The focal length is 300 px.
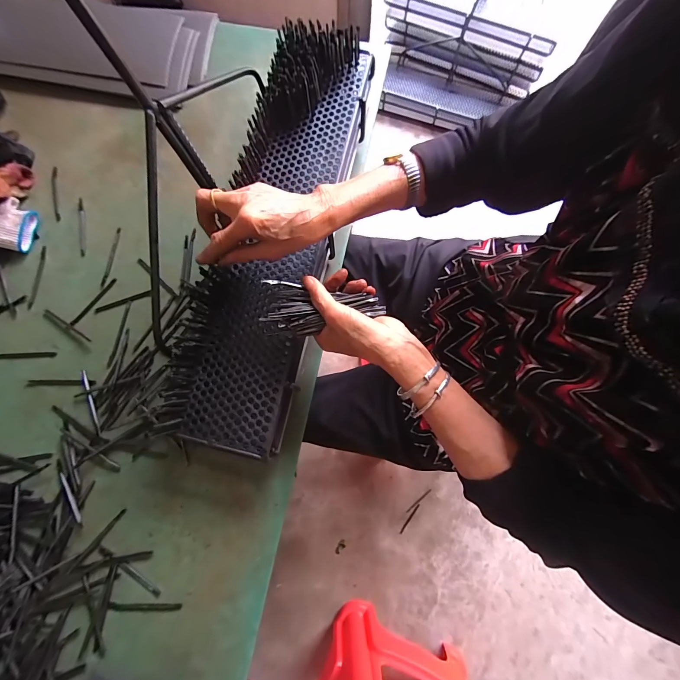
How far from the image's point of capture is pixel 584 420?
211 millimetres

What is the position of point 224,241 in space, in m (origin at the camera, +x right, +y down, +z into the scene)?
(-0.123, -0.104, 0.322)

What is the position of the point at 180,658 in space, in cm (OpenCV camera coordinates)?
(-20.3, 40.6, 38.8)

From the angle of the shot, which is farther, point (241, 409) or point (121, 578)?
point (121, 578)

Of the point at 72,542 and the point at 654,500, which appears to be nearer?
the point at 654,500

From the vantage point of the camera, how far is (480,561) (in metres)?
0.946

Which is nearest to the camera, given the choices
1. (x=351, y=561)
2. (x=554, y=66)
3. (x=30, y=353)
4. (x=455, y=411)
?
(x=455, y=411)

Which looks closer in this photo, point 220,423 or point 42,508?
point 220,423

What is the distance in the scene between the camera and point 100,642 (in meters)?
0.399

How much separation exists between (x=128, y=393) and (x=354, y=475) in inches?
30.43

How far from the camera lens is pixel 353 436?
52.4 cm

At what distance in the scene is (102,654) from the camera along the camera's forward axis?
394 millimetres

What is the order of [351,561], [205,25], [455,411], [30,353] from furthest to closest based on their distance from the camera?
[351,561]
[205,25]
[30,353]
[455,411]

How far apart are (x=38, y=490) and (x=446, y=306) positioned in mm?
640

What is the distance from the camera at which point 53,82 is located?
57.1cm

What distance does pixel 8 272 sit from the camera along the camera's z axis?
1.653 feet

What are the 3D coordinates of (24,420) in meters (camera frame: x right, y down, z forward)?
(-0.472, 0.120, 0.456)

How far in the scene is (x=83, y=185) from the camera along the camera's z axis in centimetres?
53.5

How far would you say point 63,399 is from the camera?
1.513 feet

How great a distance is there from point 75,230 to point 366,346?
1.844 ft

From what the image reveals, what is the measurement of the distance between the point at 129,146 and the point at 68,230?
0.190 metres

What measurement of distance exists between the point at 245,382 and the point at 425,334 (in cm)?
26.9

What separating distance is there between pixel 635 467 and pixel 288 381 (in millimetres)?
317
